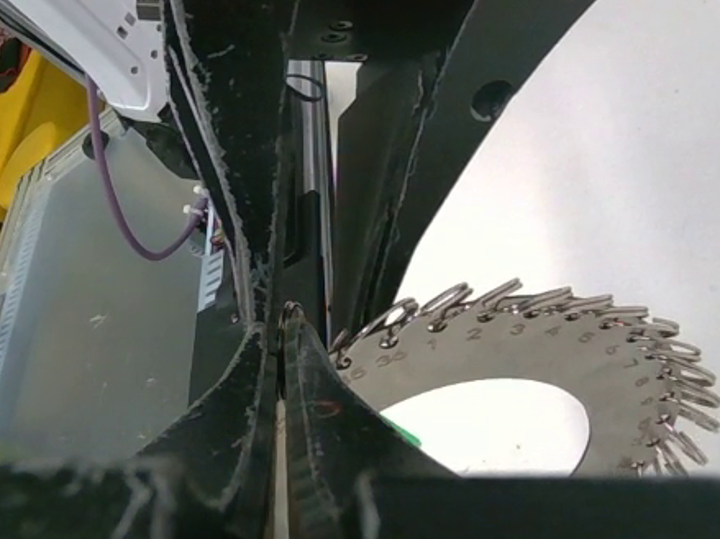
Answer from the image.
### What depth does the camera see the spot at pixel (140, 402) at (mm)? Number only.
582

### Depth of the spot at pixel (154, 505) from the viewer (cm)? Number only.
3.2

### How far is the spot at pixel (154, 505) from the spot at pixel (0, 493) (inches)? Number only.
0.3

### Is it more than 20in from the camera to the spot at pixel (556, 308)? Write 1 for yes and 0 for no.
0

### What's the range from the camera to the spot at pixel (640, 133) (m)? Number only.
0.414

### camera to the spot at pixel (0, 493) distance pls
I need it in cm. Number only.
3.1

